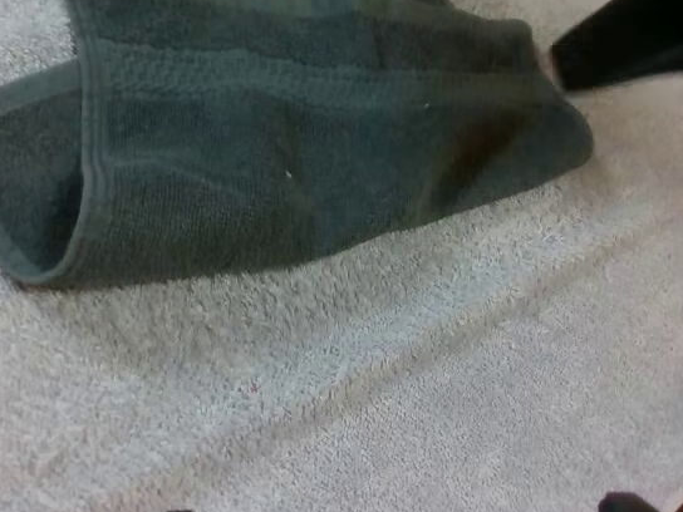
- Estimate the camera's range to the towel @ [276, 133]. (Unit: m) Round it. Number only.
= 0.33
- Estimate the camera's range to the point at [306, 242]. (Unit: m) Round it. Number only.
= 0.33
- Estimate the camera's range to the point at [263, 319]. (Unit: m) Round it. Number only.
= 0.31
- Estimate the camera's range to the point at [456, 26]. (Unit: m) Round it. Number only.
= 0.41
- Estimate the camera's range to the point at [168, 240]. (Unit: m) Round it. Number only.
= 0.29
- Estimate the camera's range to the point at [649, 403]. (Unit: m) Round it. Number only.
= 0.40
